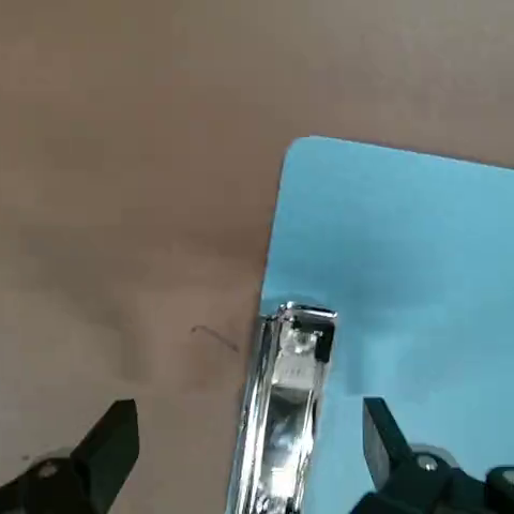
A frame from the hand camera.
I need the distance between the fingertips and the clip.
approximately 1.5cm
